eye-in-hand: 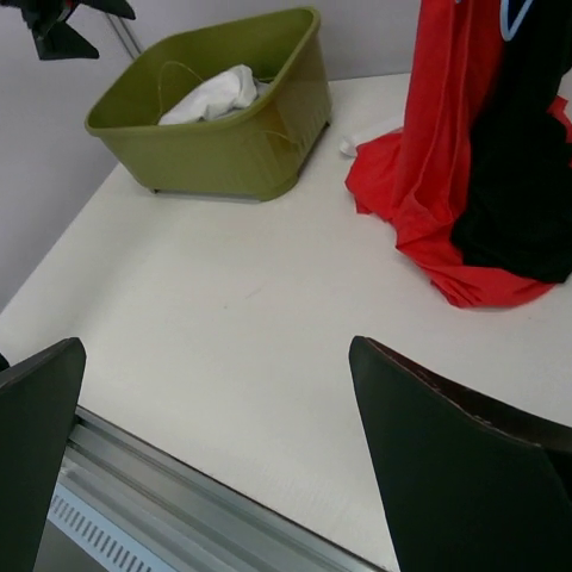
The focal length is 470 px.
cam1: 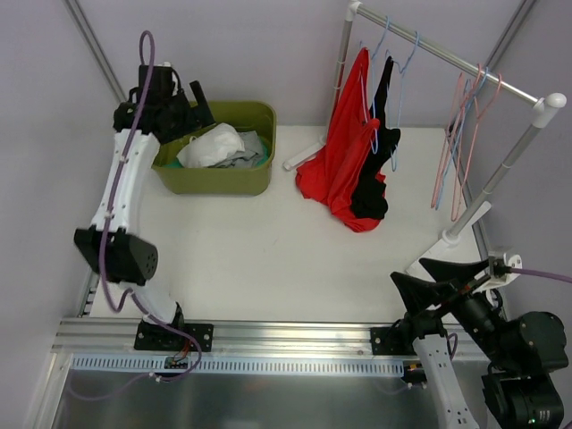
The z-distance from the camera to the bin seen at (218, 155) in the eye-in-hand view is 659 mm.
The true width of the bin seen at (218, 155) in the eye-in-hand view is 378 mm.
